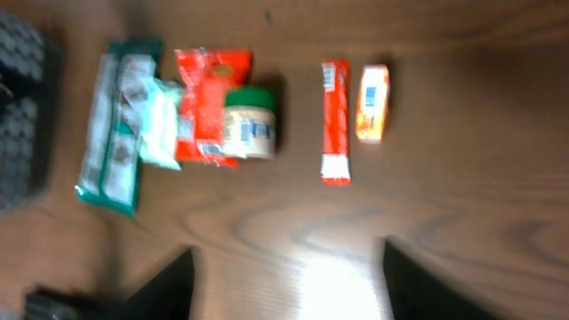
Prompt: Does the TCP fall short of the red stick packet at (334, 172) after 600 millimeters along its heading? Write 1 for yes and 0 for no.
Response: 0

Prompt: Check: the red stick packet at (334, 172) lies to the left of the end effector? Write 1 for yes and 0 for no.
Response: 0

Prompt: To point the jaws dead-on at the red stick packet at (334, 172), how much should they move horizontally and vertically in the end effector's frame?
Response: right 63 millimeters, then down 90 millimeters

